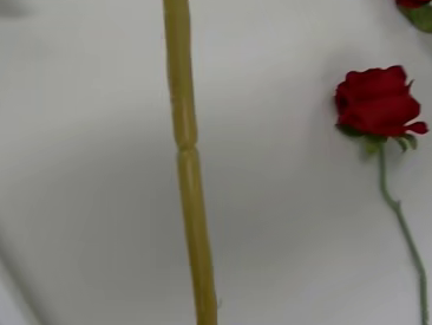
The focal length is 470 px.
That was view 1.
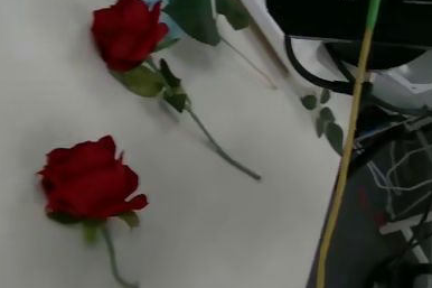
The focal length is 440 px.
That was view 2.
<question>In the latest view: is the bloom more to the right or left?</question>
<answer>Left</answer>
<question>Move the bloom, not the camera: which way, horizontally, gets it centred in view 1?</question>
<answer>Left</answer>
